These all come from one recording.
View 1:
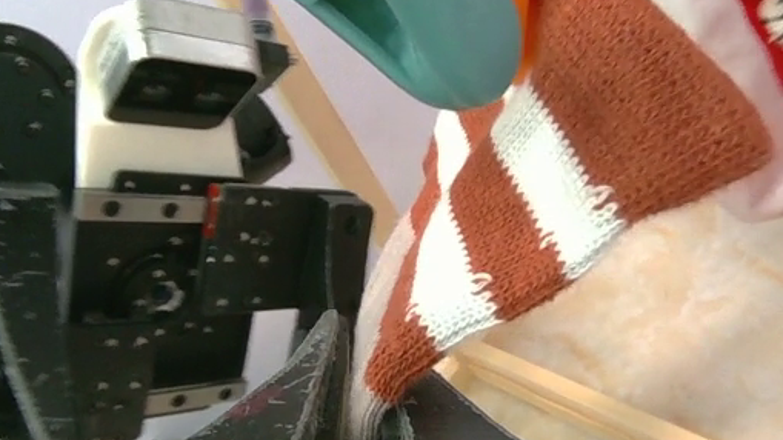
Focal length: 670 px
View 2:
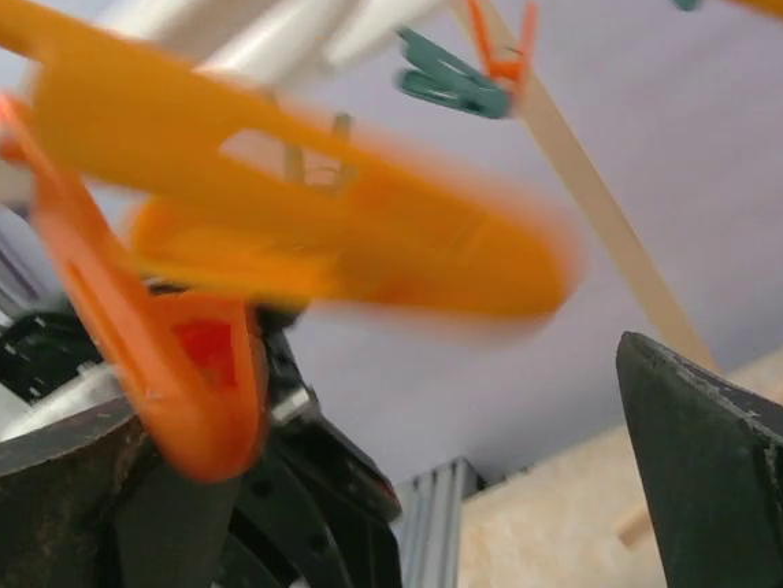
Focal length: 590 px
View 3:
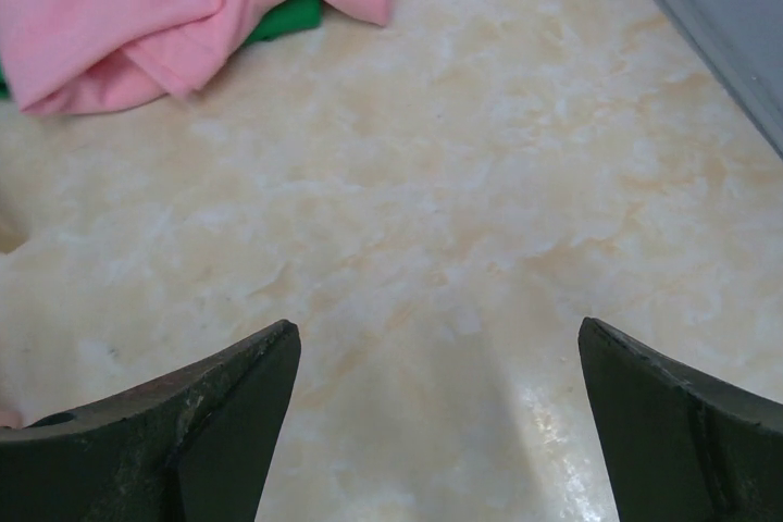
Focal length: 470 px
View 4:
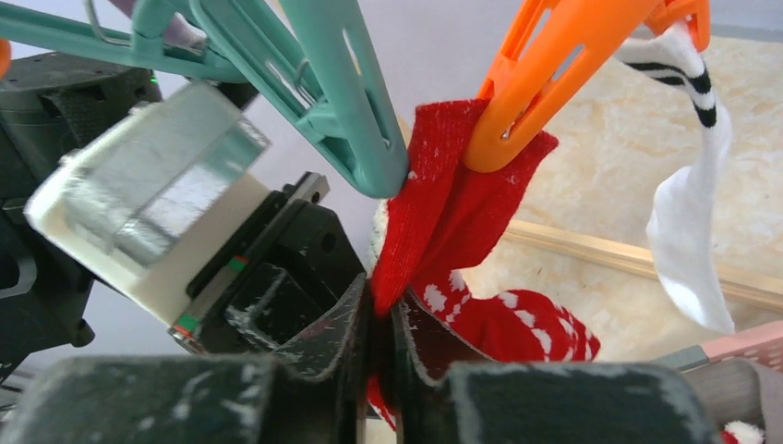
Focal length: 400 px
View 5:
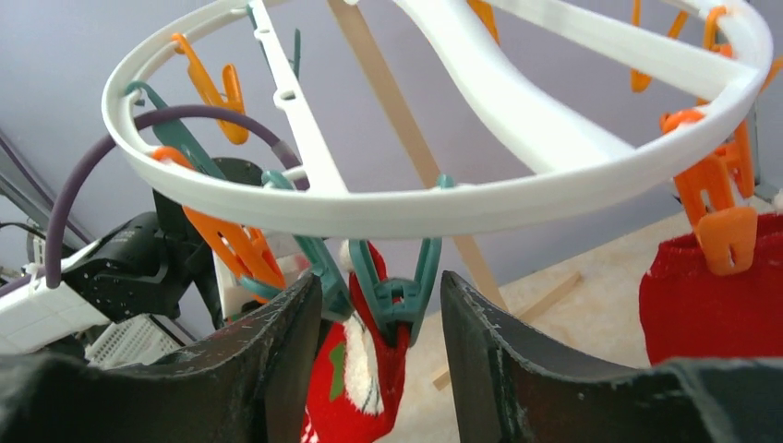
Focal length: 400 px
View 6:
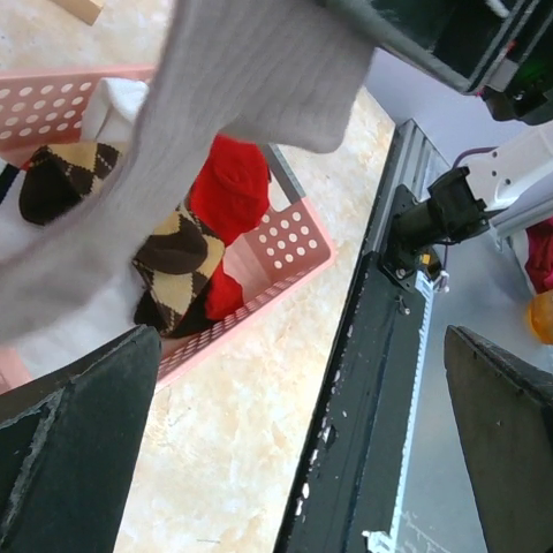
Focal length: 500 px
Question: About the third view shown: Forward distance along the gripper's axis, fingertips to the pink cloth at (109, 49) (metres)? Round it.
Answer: 0.17 meters.

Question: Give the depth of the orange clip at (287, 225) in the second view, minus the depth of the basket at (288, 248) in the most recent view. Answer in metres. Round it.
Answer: -0.38 meters.

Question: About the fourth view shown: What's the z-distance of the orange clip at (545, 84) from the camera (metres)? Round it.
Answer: 0.10 meters.

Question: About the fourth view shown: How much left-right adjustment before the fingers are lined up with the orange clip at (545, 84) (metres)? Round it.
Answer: 0.04 meters to the right.

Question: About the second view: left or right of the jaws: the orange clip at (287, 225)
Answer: Left.

